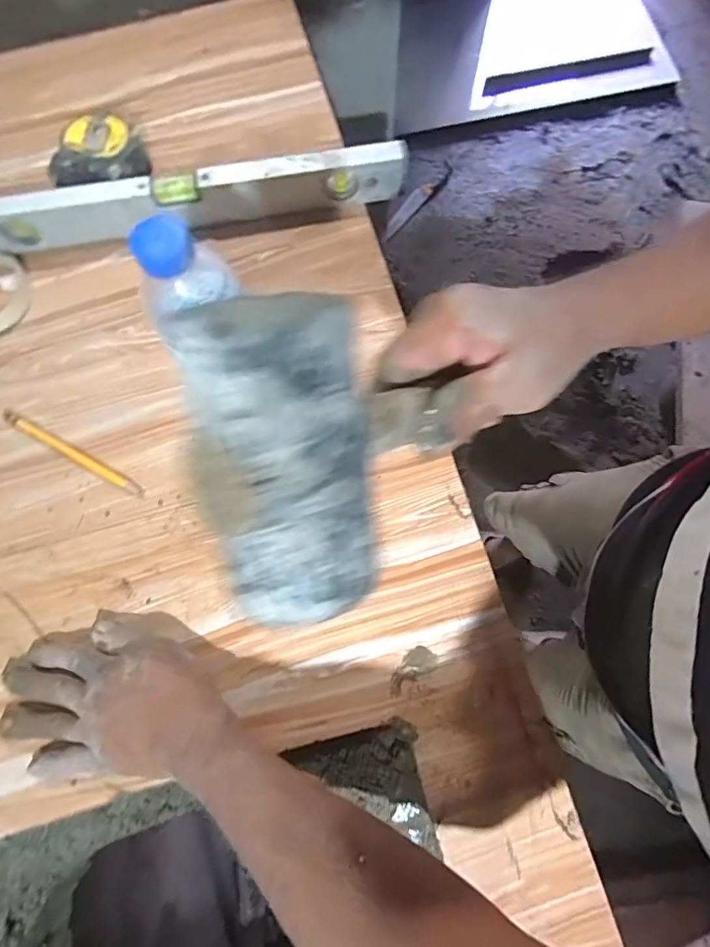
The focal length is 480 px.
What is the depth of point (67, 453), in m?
0.440
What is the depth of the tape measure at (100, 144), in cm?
50.7
